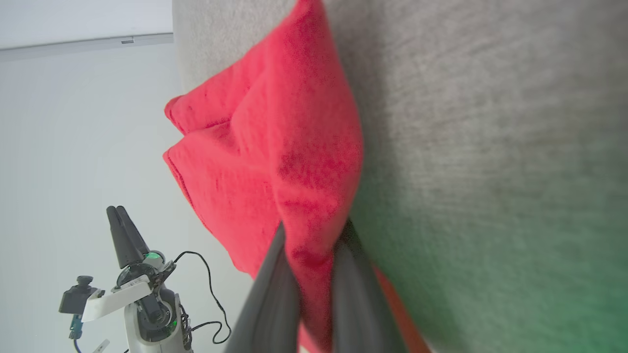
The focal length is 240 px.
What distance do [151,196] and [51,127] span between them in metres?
0.345

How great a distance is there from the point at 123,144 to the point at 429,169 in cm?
96.0

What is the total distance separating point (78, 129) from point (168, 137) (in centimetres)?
25.4

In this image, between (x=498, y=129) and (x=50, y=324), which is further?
(x=50, y=324)

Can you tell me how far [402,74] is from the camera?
0.219 ft

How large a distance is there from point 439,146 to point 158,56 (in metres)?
1.001

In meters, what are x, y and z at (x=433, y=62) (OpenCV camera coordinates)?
(0.030, -0.028, 0.059)

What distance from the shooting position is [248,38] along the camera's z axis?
0.461 feet

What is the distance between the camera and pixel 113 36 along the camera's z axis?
2.358ft

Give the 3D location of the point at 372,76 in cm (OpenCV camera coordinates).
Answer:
(1.9, -3.1, 7.5)

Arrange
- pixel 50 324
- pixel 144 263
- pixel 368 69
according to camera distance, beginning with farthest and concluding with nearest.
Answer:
pixel 50 324
pixel 144 263
pixel 368 69

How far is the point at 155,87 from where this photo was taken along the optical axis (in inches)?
31.38

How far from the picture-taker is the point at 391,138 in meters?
0.078

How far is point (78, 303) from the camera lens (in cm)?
36.9

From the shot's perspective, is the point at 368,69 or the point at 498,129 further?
the point at 368,69

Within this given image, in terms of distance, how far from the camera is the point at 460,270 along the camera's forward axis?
0.071 meters

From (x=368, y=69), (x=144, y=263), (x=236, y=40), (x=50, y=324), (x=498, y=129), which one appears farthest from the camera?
(x=50, y=324)

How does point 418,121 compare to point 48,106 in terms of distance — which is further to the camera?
point 48,106

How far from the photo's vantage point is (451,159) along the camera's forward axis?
0.211 ft

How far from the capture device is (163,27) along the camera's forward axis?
0.754 meters

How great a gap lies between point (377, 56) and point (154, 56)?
3.210ft

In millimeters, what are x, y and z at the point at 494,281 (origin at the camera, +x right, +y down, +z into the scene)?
(50, 30, 64)
